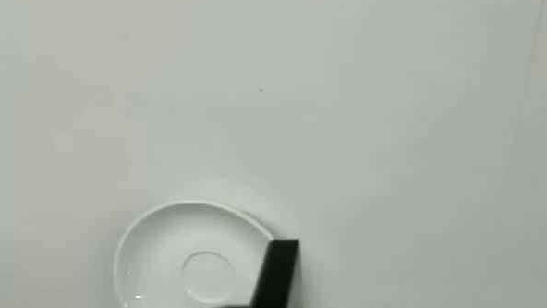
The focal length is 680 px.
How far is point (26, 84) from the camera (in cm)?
42.9
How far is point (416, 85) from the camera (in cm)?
39.8
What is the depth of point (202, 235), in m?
0.45
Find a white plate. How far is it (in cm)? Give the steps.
Location: (191, 246)
Edges: (120, 302), (258, 223)
Apparent span = sqrt((258 - 120)^2 + (302 - 223)^2) = 159 px
Real span ≈ 11.1 cm
Depth = focal length * real span / apparent span = 680 * 11.1 / 159 = 47.5 cm
